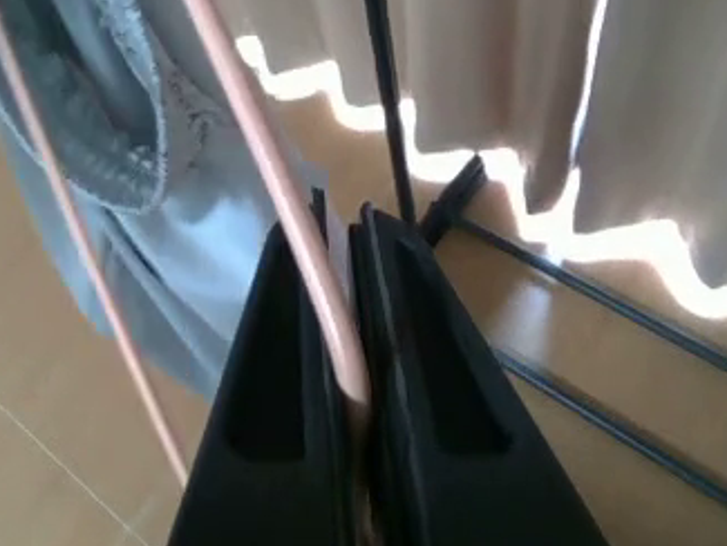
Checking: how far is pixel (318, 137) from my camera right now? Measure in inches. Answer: Roughly 51.8 inches
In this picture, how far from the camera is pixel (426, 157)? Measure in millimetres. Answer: Roughly 1232 millimetres
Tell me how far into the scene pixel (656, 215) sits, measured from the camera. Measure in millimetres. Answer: Roughly 1049 millimetres
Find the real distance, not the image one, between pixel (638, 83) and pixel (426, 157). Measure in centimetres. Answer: Roughly 44.5 centimetres
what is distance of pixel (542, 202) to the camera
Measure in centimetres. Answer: Roughly 114.6 centimetres
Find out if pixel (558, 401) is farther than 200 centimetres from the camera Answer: No
